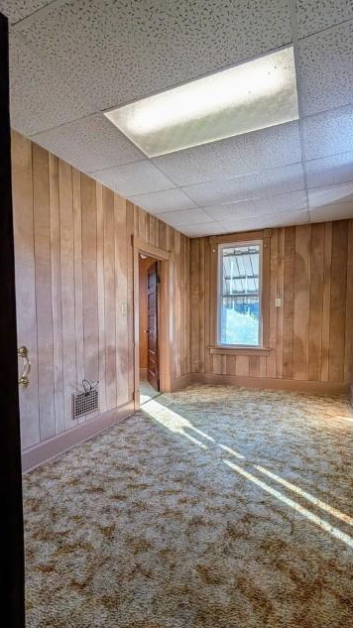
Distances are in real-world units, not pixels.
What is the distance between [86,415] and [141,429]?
56cm

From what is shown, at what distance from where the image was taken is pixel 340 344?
13.6 ft

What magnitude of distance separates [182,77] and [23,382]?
212 cm

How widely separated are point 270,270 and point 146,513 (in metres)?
3.84

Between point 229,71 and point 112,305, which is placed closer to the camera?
point 229,71

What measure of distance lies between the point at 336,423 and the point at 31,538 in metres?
2.84

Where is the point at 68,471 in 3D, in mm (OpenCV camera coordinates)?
(-784, 1161, 2121)

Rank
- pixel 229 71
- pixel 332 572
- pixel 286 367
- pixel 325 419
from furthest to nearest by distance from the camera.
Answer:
pixel 286 367, pixel 325 419, pixel 229 71, pixel 332 572

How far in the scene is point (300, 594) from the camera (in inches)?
42.3

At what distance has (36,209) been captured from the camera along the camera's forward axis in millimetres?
2358

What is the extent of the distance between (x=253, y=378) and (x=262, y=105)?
3686 millimetres

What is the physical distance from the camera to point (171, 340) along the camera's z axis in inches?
176

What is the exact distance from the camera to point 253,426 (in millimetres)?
2937

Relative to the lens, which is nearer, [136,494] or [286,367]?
[136,494]

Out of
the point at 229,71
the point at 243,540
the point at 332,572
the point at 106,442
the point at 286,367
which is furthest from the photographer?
the point at 286,367

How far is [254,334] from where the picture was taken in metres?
4.73

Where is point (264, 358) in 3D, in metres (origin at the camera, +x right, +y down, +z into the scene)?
(1.40, 0.73, 4.60)

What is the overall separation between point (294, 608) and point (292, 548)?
0.31m

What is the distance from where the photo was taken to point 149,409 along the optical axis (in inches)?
141

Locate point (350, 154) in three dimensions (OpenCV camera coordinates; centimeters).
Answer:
(145, -131, 247)

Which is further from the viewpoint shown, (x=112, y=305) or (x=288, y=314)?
(x=288, y=314)

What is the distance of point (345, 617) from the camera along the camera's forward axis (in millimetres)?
978

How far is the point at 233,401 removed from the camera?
388cm
